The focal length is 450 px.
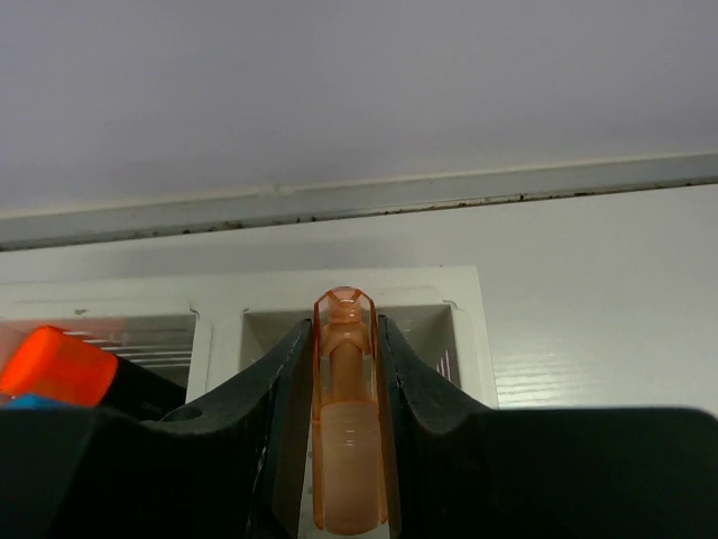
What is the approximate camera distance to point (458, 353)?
0.150 meters

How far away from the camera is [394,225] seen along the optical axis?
0.321 metres

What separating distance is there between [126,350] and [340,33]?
19.6 centimetres

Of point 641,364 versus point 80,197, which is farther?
point 80,197

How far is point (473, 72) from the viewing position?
0.910 feet

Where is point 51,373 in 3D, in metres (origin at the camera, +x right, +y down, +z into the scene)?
(-0.110, 0.036, 0.155)

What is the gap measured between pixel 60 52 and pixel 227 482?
27.4 centimetres

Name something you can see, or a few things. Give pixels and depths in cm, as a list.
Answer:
- orange highlighter (346, 427): 13.3 cm
- organizer (466, 297): 15.7 cm

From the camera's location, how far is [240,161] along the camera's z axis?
0.326 metres

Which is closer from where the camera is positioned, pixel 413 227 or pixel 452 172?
pixel 413 227

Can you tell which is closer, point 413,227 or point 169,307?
point 169,307

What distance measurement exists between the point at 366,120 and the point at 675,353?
25.2 centimetres

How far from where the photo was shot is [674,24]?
26.1 cm

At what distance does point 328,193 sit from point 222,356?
214mm

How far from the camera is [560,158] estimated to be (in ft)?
1.164

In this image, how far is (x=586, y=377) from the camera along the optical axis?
0.271 meters

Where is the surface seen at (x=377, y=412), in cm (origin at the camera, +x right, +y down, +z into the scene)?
(0.5, 4.3, 13.6)

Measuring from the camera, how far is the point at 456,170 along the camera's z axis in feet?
1.162
